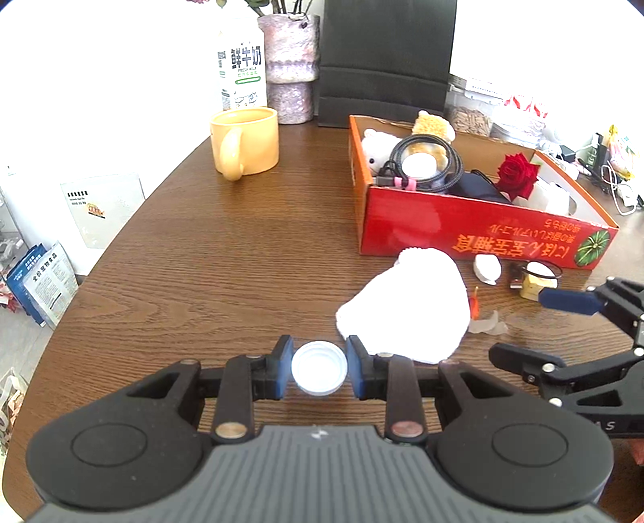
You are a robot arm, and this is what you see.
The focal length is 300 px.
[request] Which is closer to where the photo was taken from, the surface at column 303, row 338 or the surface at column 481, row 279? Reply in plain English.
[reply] In the comparison between the surface at column 303, row 338 and the surface at column 481, row 279, the closer to the camera is the surface at column 303, row 338.
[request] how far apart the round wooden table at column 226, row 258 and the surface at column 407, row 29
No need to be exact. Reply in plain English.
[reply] The straight-line distance between the round wooden table at column 226, row 258 and the surface at column 407, row 29 is 53 centimetres.
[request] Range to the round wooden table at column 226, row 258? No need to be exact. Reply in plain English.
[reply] The distance from the camera to the round wooden table at column 226, row 258 is 27 centimetres.
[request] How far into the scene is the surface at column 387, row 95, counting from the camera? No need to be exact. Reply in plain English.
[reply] In camera coordinates, the surface at column 387, row 95 has a depth of 51 centimetres.
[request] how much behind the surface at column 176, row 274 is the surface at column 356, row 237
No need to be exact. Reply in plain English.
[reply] The distance from the camera to the surface at column 356, row 237 minus the distance to the surface at column 176, row 274 comes out to 4 centimetres.
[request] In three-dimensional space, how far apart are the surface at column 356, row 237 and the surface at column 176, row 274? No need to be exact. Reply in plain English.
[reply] As the crow flies, the surface at column 356, row 237 to the surface at column 176, row 274 is 17 centimetres.
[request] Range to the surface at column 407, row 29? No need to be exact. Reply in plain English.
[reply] The estimated depth of the surface at column 407, row 29 from the camera is 41 centimetres.
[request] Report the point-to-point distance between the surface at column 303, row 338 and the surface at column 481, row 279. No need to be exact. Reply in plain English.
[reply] The estimated distance from the surface at column 481, row 279 to the surface at column 303, row 338 is 17 centimetres.
